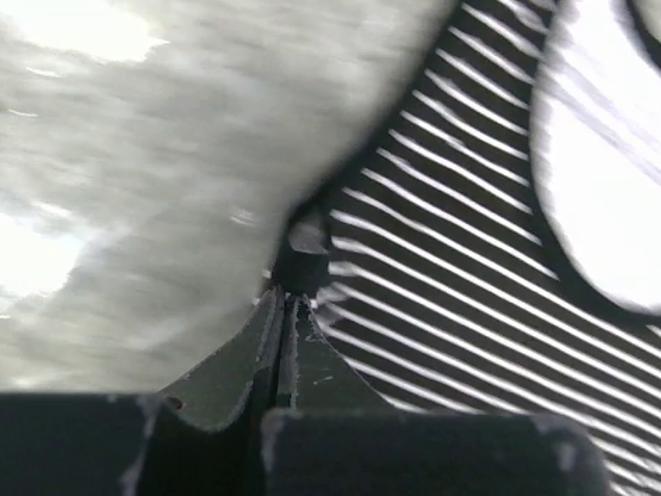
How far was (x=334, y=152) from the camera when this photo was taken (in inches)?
8.34

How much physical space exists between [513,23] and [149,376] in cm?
20.2

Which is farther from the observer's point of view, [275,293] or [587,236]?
[587,236]

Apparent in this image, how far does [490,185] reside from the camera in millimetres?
236

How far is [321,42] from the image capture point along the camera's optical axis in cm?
19.9

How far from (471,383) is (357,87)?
14.8 centimetres

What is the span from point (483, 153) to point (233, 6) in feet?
0.381

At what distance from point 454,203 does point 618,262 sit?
97 millimetres

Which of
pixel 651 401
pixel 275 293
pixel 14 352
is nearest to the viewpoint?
pixel 275 293

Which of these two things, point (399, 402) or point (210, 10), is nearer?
point (210, 10)

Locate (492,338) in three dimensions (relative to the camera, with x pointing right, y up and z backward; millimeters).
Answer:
(75, -42, -259)

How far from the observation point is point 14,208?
18.4 cm

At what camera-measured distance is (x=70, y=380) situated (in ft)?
0.677

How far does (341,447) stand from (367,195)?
0.631 feet

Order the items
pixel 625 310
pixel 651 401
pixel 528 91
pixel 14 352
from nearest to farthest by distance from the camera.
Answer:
pixel 14 352, pixel 528 91, pixel 625 310, pixel 651 401

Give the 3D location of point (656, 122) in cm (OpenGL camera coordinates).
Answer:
(14.8, 5.7, -25.2)

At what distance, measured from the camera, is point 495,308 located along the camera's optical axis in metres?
0.255

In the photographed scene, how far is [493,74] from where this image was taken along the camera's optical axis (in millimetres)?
222

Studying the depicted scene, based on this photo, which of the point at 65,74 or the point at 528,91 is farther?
the point at 528,91

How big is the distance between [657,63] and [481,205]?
0.102 m

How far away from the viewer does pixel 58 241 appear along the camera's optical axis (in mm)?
191

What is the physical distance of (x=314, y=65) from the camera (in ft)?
0.658

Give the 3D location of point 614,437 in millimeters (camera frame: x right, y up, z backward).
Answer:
(154, -103, -302)
